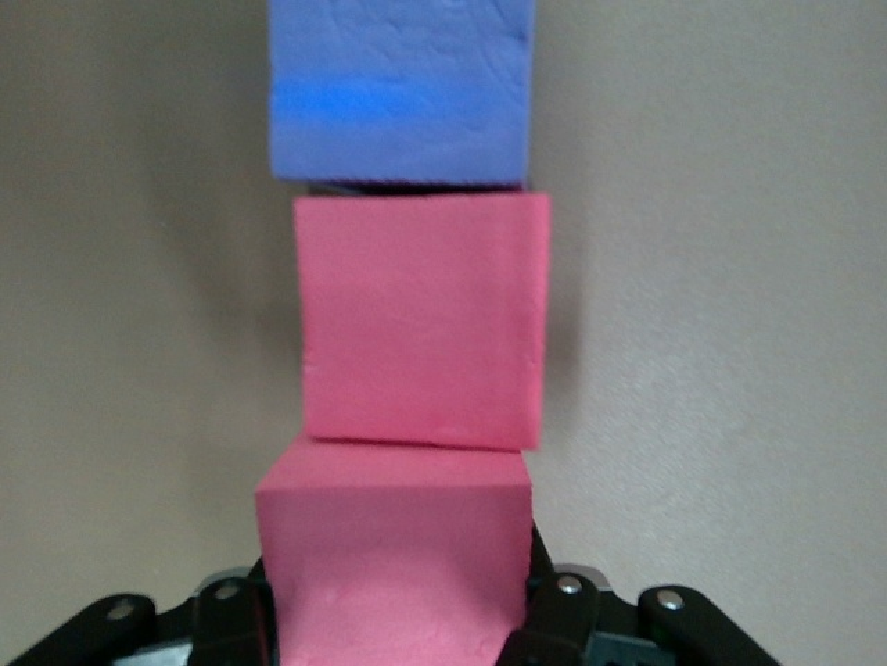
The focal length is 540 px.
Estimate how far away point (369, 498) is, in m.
0.114
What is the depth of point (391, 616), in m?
0.119
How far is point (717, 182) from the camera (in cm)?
16.2
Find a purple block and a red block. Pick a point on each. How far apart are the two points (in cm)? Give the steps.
Purple block: pixel (404, 83), depth ≈ 10.7 cm
Red block: pixel (395, 548), depth ≈ 11.6 cm
Offset across the image ≈ 9.6 cm
Depth offset = 11.6 − 10.7 = 0.9 cm
Total distance = √(offset across the image² + depth offset²) = √(9.6² + 0.9²) = 9.6 cm
